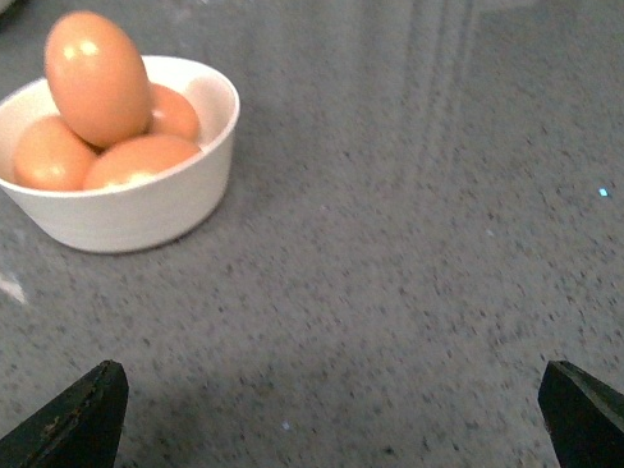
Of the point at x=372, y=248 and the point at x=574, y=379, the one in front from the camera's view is the point at x=574, y=379.
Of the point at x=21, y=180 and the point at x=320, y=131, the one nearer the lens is the point at x=21, y=180.
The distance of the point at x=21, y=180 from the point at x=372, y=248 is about 16.0 cm.
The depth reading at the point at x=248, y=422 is 16.9 cm.
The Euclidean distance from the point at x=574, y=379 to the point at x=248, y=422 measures 11.0 cm.
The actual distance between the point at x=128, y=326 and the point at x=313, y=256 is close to 8.4 cm.
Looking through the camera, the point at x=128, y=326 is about 19.8 cm away.
